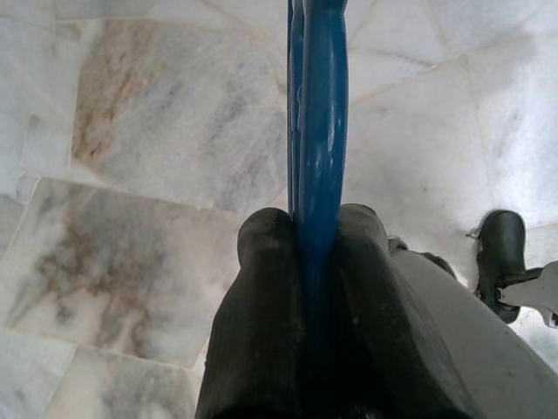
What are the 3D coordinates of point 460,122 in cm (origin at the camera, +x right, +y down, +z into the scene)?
(30.3, -15.1, 57.2)

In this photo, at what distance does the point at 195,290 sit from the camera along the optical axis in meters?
0.66

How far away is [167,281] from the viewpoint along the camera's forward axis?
66.2 cm

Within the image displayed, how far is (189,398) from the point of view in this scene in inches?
26.70

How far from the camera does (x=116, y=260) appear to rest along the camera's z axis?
670 mm

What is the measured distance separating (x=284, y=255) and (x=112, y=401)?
802mm

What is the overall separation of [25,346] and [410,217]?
0.80 m

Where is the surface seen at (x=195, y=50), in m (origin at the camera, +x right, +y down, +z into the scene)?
(-0.147, -0.289, 0.609)

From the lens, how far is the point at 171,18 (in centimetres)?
60.7

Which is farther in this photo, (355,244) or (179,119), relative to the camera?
(179,119)

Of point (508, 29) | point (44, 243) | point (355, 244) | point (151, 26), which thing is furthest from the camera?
point (44, 243)

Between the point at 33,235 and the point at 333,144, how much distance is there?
79.8 cm

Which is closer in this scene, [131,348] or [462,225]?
[462,225]

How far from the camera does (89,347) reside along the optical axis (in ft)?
2.27

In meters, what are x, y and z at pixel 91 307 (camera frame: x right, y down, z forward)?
(-0.371, 0.187, 0.684)

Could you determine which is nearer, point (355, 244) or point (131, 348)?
point (355, 244)

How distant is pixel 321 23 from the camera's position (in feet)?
0.21

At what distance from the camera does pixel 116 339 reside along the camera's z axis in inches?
26.94

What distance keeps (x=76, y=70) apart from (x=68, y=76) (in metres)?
0.02

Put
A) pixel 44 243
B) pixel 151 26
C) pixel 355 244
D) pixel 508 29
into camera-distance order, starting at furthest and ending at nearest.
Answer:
1. pixel 44 243
2. pixel 151 26
3. pixel 508 29
4. pixel 355 244

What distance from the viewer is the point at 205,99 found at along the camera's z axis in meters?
0.62

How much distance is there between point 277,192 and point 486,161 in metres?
0.36

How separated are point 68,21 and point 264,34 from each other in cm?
36.9
